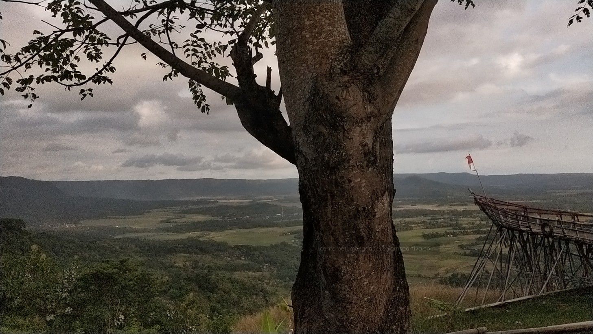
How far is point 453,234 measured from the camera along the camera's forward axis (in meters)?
13.6

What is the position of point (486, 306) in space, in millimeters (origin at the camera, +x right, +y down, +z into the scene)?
(3408, 2497, 6711)

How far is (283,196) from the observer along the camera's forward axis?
1521 centimetres

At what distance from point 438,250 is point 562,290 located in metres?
4.93

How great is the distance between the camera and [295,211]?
1476 cm

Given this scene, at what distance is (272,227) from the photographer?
14.5 meters

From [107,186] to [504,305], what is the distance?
1335cm

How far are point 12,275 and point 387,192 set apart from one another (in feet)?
22.1

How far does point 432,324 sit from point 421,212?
1122cm

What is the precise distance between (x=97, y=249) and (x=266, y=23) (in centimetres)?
747

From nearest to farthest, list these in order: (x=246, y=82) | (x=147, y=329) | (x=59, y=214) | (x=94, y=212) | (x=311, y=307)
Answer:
(x=311, y=307) < (x=246, y=82) < (x=147, y=329) < (x=59, y=214) < (x=94, y=212)

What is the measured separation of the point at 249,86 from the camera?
2.66m

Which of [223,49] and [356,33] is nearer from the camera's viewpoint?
[356,33]

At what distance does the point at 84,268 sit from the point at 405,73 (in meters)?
6.71

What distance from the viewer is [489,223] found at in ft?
65.6

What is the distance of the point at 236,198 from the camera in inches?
680

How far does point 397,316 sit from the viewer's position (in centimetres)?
208

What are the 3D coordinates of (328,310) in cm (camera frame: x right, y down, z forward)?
(17, 76, 199)

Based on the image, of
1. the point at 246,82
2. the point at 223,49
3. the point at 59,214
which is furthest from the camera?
the point at 59,214

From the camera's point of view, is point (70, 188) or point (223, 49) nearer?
point (223, 49)

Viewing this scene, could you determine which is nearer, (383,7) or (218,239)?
(383,7)

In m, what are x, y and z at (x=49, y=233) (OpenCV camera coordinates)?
(-5.72, 1.53, 8.65)

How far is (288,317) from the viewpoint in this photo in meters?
5.12
